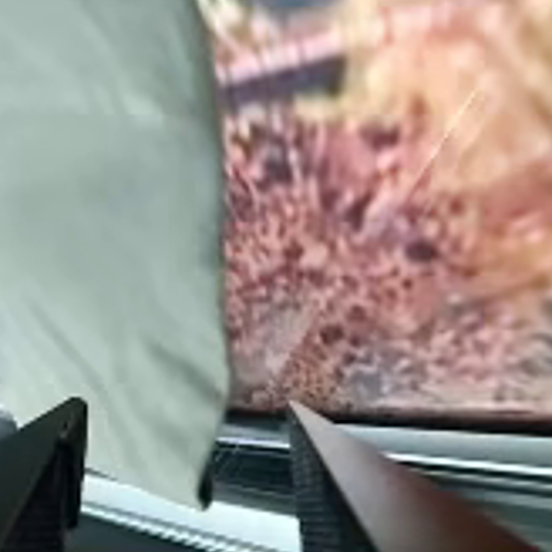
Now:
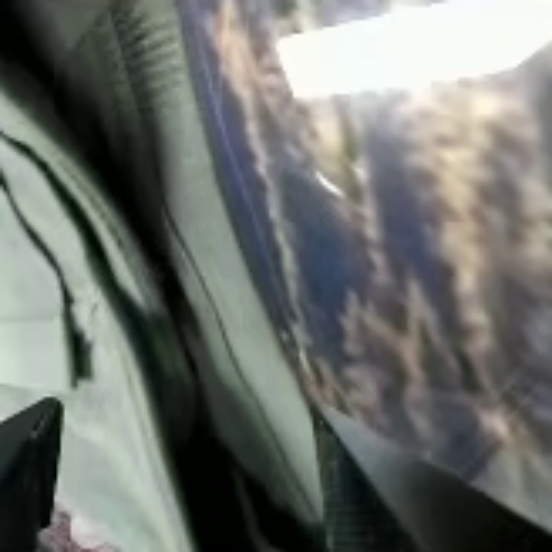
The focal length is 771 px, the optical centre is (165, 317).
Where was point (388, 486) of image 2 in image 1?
on the gripper
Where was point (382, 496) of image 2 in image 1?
on the gripper
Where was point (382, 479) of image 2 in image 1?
on the gripper
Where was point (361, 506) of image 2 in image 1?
on the gripper
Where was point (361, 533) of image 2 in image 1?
on the gripper
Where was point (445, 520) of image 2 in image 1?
on the gripper
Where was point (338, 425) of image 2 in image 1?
on the gripper
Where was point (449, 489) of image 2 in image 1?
on the gripper
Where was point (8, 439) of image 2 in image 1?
on the gripper
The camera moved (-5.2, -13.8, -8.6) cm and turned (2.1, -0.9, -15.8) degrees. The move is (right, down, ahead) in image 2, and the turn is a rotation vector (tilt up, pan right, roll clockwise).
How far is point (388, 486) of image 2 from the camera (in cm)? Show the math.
In image 1: it moves with the camera, so can't triangulate
Estimated depth ≈ 12.1 cm
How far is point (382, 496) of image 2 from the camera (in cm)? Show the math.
In image 1: it moves with the camera, so can't triangulate
Estimated depth ≈ 12.0 cm
